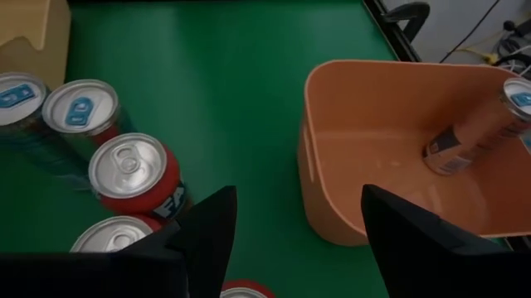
The along-axis distance from the fingertips to the dark can seen at (84, 112) works out to eleven centimetres.
The separation between the fingertips and the red can seen at (133, 166) measures fourteen centimetres.
The camera sees the orange bin seen at (380, 104) at a depth of thirty-four centimetres.
On the wrist cam picture, the dark can seen at (84, 112) is away from where the fingers aim, vertically, by one centimetre up.
